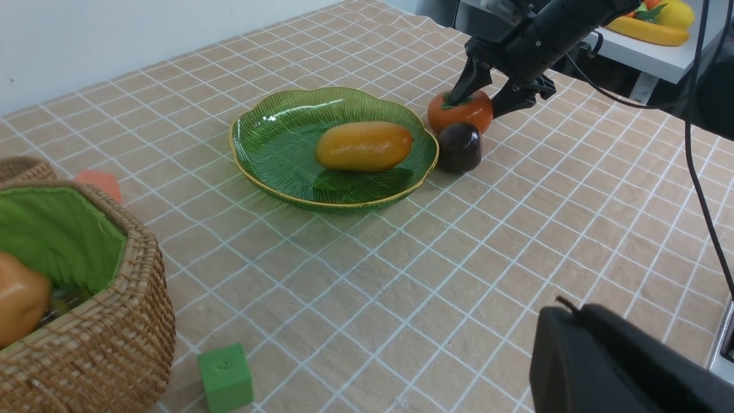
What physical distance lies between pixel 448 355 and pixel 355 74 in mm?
547

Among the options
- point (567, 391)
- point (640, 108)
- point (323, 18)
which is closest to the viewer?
point (567, 391)

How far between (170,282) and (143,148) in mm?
229

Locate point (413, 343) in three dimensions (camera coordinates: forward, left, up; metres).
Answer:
(0.474, -0.039, -0.120)

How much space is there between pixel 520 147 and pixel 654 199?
188 mm

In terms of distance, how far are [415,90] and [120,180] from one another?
18.54 inches

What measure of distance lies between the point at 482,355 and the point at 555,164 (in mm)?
362

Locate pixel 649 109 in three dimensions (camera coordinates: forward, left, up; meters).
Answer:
(0.899, -0.482, 0.179)

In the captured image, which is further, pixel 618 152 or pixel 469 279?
pixel 618 152

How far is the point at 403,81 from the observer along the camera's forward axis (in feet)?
2.872

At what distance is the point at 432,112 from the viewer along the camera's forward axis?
0.705m

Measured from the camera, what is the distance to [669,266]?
1.951 feet

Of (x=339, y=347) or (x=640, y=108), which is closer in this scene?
(x=339, y=347)

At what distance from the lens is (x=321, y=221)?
58.4 cm

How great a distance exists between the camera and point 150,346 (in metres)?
0.368

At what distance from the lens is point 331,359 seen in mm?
449

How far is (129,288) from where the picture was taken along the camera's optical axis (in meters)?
0.340

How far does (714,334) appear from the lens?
0.522 m

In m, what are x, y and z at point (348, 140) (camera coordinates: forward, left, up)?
(0.599, 0.026, 0.084)

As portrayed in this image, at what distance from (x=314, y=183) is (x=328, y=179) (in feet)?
0.061

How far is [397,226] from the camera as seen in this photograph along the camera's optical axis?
59.4 centimetres

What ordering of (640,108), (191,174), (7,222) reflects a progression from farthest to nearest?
1. (640,108)
2. (191,174)
3. (7,222)

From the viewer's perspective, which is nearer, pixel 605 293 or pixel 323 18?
pixel 605 293
